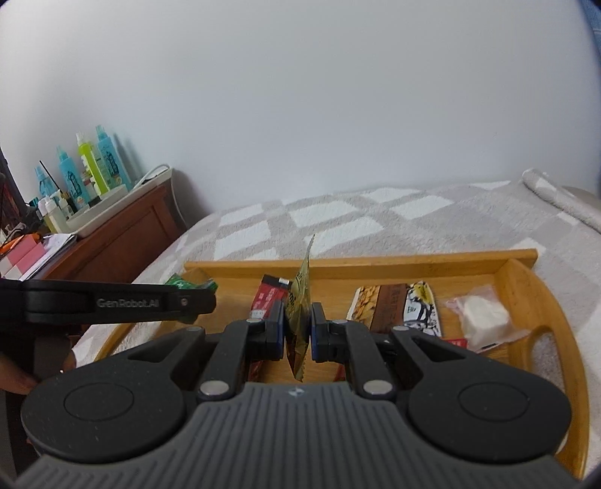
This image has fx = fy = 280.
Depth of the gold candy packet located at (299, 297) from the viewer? 11.4 cm
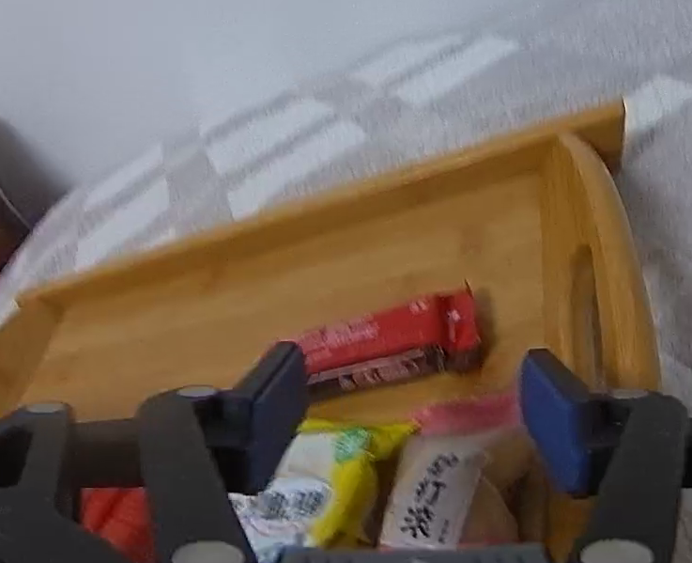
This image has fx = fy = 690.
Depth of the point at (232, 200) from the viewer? 44.5 cm
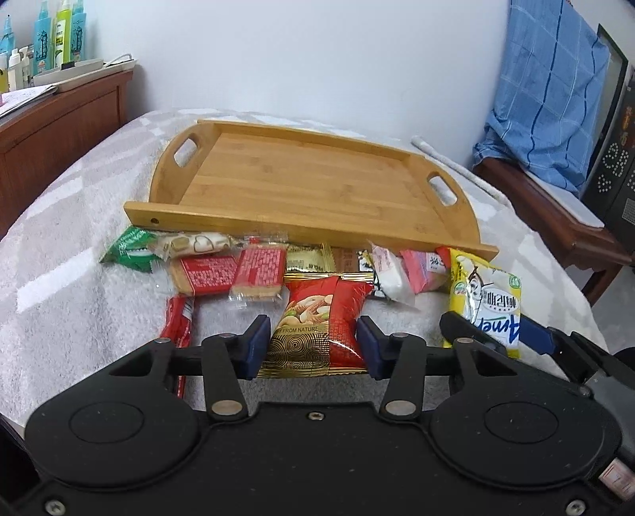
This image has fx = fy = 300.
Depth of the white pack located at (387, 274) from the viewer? 23.2 cm
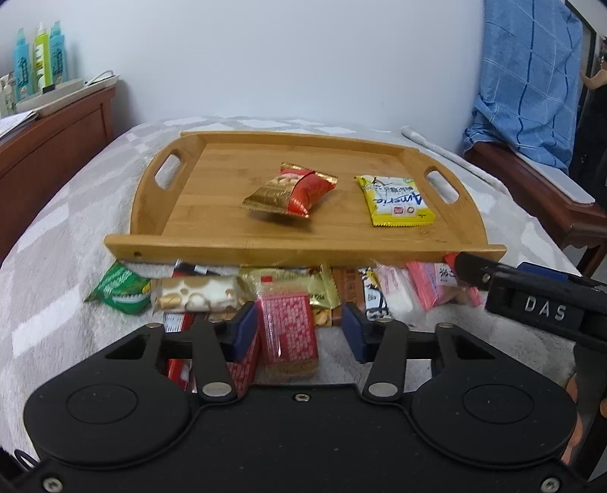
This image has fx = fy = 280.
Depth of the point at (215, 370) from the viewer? 6.8 cm
